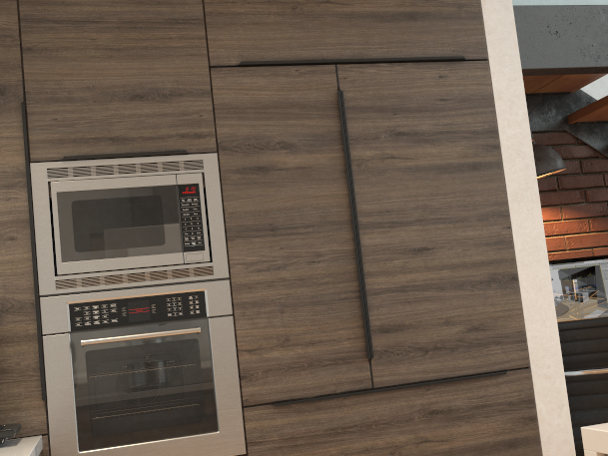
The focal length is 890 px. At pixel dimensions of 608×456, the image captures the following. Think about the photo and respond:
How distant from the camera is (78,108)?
2921mm

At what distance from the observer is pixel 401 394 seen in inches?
120

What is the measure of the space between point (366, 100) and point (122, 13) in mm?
887

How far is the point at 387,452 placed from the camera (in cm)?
300

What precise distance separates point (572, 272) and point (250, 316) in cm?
227

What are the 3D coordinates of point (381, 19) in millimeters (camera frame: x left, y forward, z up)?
(-284, 3208, 761)

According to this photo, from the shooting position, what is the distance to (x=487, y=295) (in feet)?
10.4

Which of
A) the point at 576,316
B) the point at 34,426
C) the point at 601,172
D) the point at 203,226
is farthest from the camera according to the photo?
the point at 601,172

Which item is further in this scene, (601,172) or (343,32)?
(601,172)

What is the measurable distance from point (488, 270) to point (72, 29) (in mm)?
1656

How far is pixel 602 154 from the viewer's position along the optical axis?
4.89m

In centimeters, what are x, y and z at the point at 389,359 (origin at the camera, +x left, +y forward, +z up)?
(-30, 304, -45)

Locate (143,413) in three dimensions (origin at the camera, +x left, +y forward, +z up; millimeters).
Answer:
(852, 4778, -987)

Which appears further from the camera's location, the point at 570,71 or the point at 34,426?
the point at 570,71

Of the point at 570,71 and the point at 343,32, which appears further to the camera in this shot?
the point at 570,71

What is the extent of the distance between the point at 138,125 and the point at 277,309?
30.2 inches

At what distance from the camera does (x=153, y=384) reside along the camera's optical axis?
16.0 feet

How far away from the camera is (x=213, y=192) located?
9.78ft

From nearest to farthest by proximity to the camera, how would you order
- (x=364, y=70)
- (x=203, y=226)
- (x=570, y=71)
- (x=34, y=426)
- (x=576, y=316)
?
(x=34, y=426) < (x=203, y=226) < (x=364, y=70) < (x=570, y=71) < (x=576, y=316)

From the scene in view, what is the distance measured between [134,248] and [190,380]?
3.73ft

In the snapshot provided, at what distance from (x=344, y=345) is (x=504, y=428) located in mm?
654

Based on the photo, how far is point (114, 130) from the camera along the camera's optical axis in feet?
9.64

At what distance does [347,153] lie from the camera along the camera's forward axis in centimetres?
309
